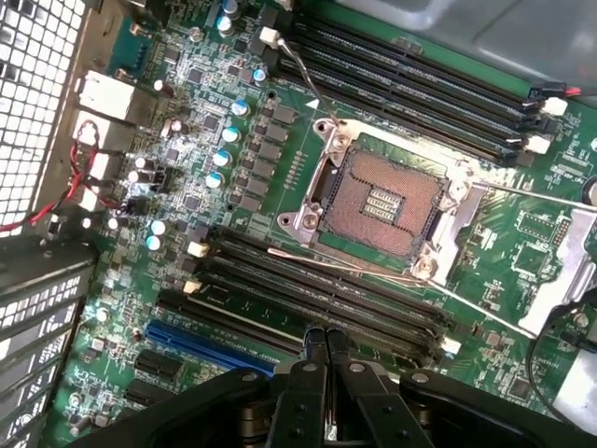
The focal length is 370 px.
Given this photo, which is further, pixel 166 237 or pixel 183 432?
pixel 166 237

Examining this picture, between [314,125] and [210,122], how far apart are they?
58 millimetres

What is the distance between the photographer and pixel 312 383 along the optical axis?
0.320 ft

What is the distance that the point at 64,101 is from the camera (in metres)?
0.169

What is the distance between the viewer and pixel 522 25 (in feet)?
0.517

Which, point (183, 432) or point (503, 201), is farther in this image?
point (503, 201)

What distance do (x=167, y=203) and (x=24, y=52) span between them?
9.3 cm

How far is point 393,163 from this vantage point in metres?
0.202

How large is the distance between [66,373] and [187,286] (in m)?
0.107

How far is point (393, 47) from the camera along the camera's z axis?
0.638 ft

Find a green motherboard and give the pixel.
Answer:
(308, 139)

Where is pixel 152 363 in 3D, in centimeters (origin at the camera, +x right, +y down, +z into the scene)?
(-8.5, 7.9, 21.3)

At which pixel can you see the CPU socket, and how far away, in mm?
[387, 200], 206 mm

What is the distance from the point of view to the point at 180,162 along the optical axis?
208 mm

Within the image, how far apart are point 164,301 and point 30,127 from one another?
0.106 m

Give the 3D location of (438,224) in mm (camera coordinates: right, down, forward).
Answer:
(78, -2, 204)

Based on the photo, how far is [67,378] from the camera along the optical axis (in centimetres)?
22.5

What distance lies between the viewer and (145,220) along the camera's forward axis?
0.213 metres

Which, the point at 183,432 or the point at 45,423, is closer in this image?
the point at 183,432
